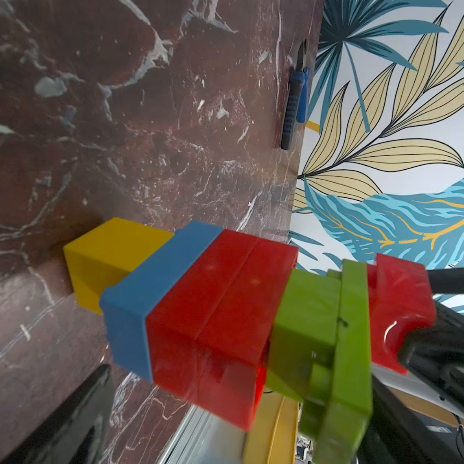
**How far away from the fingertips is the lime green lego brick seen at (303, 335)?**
0.030 m

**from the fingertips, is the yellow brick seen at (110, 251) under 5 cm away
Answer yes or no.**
No

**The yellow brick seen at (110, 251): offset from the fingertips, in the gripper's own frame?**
0.052 m to the left, 0.021 m up and 0.040 m forward

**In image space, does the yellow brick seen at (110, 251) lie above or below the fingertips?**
Above

